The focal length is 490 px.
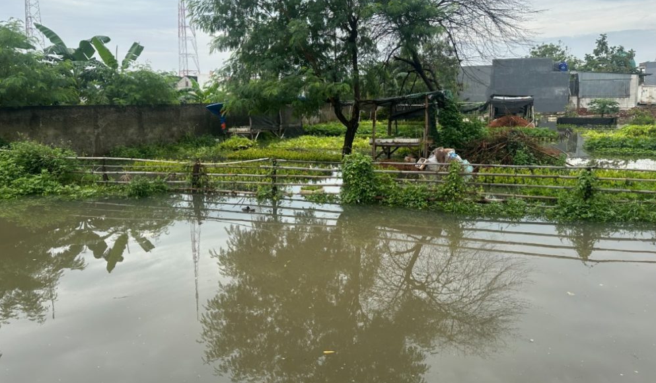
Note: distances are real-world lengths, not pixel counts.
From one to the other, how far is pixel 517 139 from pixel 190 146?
36.8 feet

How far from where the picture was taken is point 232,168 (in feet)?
34.7

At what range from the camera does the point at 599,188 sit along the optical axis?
26.5 ft

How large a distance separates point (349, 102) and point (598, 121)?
18.5 m

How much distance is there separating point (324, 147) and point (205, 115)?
5.46m

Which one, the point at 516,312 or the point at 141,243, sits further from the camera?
the point at 141,243

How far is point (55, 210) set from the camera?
900cm

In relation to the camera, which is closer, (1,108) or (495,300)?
(495,300)

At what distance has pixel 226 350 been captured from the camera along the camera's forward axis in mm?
4249

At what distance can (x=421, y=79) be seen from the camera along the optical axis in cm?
1874

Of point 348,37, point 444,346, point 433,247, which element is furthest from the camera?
point 348,37

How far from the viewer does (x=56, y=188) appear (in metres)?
10.2

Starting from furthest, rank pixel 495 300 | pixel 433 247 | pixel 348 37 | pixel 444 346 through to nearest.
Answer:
pixel 348 37
pixel 433 247
pixel 495 300
pixel 444 346

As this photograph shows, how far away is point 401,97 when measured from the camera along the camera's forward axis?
1249 cm

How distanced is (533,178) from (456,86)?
9.48m

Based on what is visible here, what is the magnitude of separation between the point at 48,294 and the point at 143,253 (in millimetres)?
1487

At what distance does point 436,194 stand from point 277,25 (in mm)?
5997

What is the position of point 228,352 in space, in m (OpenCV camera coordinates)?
(-0.86, 1.40, 4.21)

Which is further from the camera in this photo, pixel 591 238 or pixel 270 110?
pixel 270 110

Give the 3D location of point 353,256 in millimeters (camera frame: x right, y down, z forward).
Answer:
(336, 876, 6523)

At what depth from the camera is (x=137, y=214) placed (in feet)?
28.9

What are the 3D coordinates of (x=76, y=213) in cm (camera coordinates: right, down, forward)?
(-458, 40, 887)

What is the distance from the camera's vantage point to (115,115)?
52.3ft
